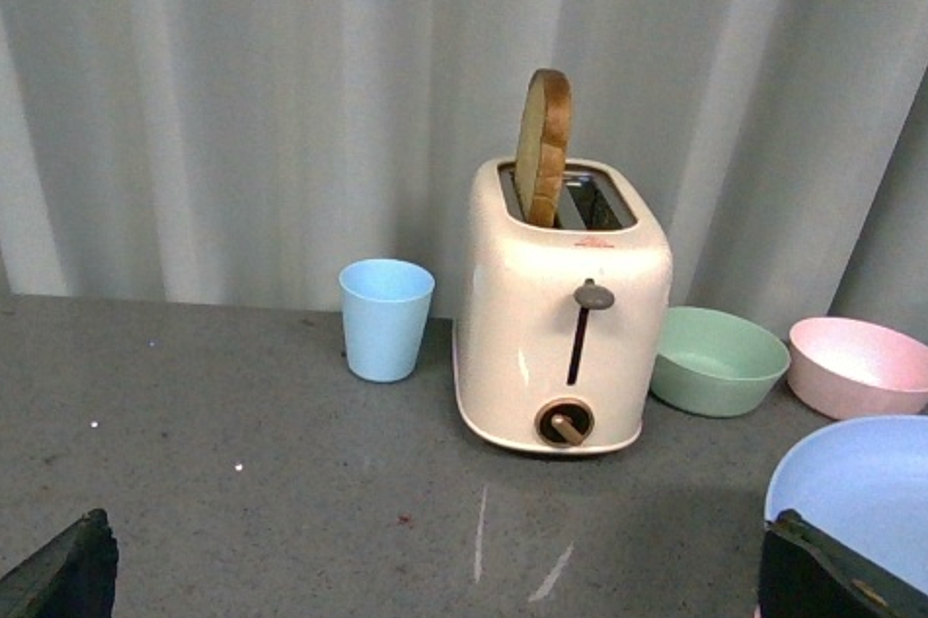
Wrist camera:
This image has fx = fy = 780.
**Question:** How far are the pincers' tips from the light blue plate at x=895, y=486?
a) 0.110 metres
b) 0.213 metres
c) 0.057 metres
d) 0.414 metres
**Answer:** d

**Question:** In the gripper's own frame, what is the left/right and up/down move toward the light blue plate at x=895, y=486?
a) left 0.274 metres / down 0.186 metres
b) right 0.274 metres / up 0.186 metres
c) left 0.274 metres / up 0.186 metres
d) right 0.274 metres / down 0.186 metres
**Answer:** d

